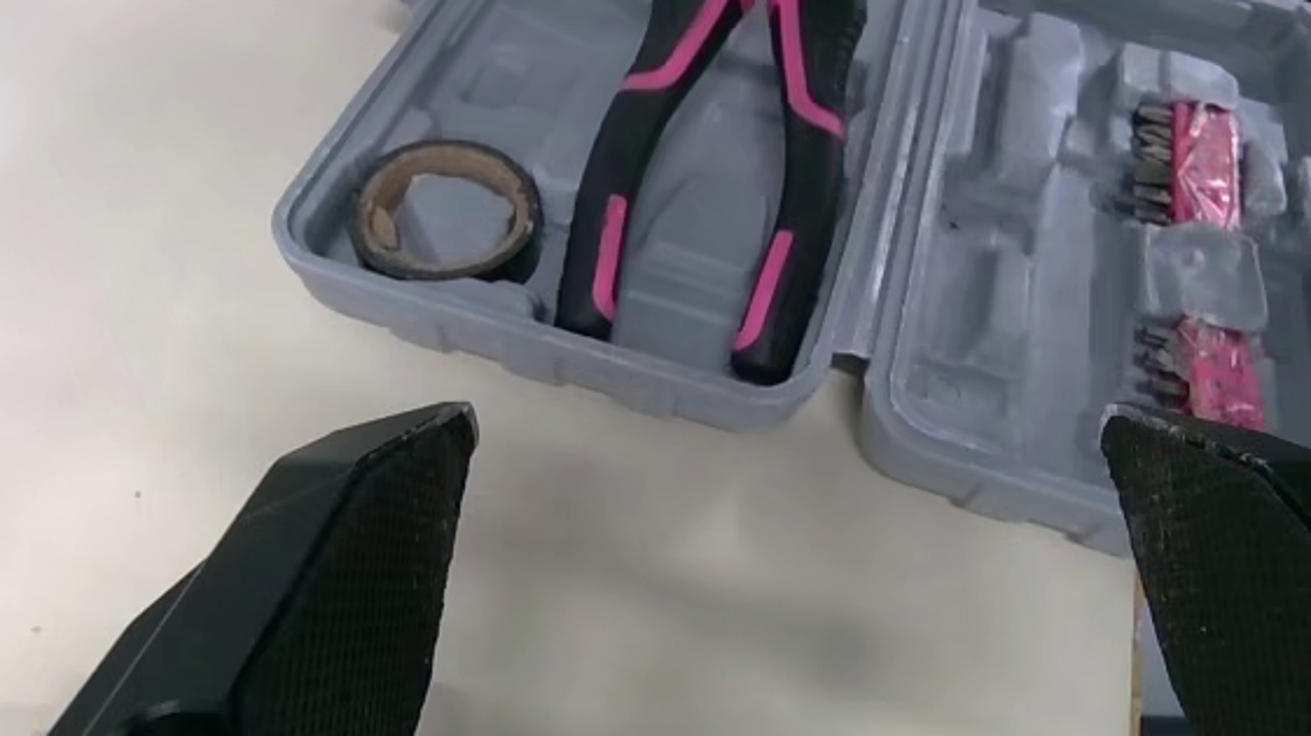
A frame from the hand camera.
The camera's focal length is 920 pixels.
Which of the image's two halves, left or right, should you print if you want the dark tape roll in the print?
Answer: left
Which image half, left or right, should the arm drop a lid in so it is on the other side from the grey tool case at (992, 288)?
Answer: left
Is the dark tape roll closer to the image's left edge than to its right edge?
Answer: yes
